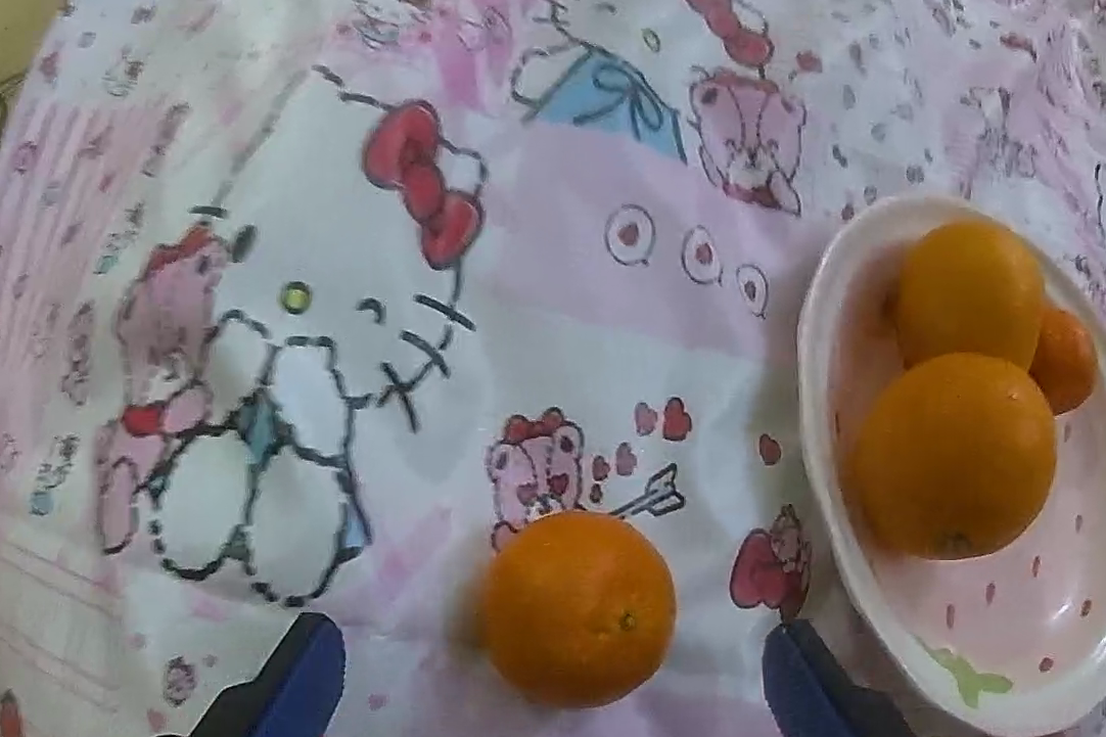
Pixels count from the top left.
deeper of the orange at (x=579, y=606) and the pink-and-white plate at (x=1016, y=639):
pink-and-white plate
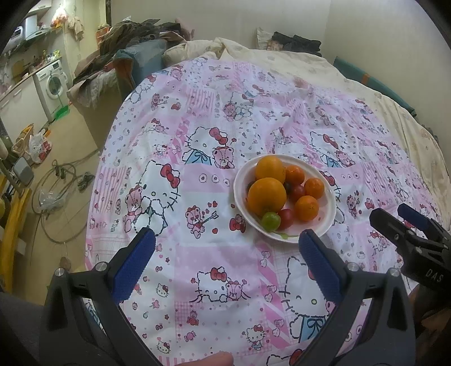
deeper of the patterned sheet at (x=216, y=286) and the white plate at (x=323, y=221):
white plate
